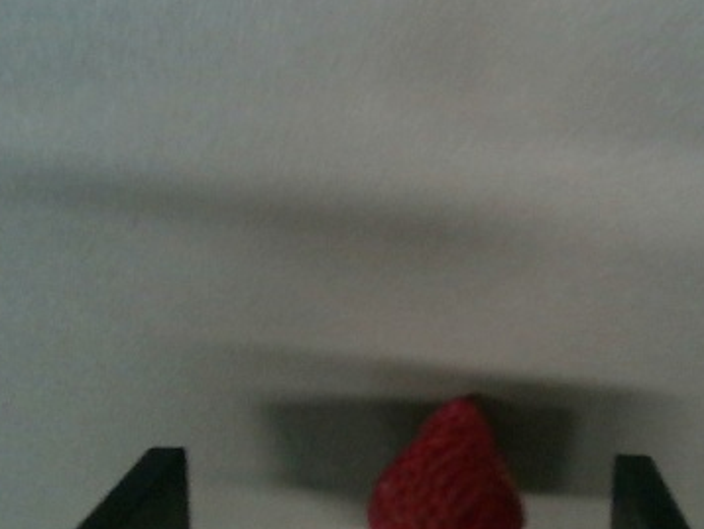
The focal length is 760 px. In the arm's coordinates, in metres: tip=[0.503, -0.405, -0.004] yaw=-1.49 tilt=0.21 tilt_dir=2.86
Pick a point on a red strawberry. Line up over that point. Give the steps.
Red strawberry: pixel (445, 508)
Going straight down, the gripper lands at: (400, 501)
Gap right in the image ≈ 0.012 m
Gap up in the image ≈ 0.016 m
Image right, in the arm's axes = (cos(yaw), sin(yaw)) = (cos(-1.49), sin(-1.49)) = (0.081, -0.997)
Image up, in the arm's axes = (-sin(yaw), cos(yaw)) = (0.997, 0.081)
Move = gap right × image right + gap up × image up = 0.012 × (0.081, -0.997) + 0.016 × (0.997, 0.081) = (0.017, -0.011) m
Target = tip + move = (0.503, -0.405) + (0.017, -0.011) = (0.520, -0.416) m
Length of the move = √(0.017² + (-0.011)²) = 0.02025 m
Lined up before moving (within 0.02 m)? 0.02025 ≥ 0.02, so no
